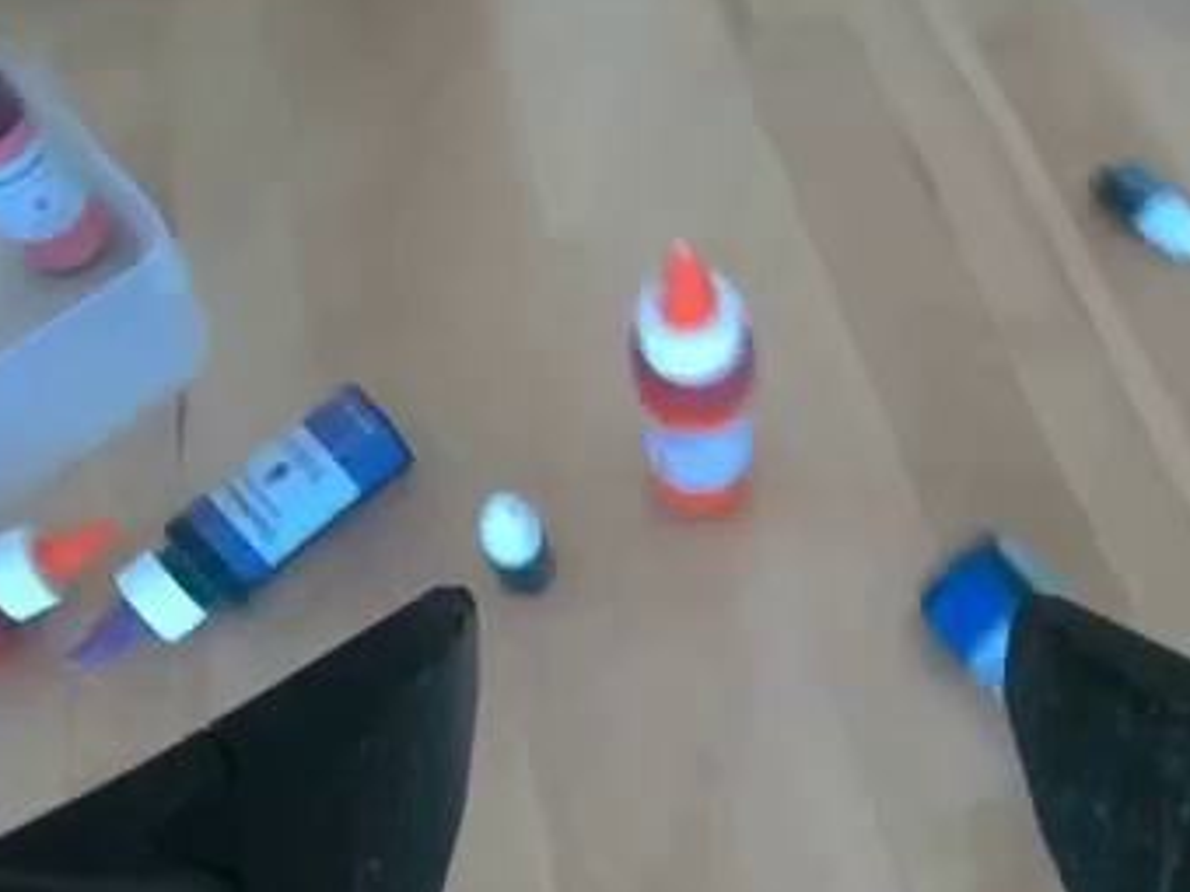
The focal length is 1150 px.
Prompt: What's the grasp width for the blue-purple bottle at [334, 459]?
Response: 3.1 cm or so.

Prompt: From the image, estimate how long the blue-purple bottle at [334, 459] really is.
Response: About 12.2 cm.

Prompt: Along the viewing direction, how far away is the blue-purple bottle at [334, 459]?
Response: 35.9 cm or so.

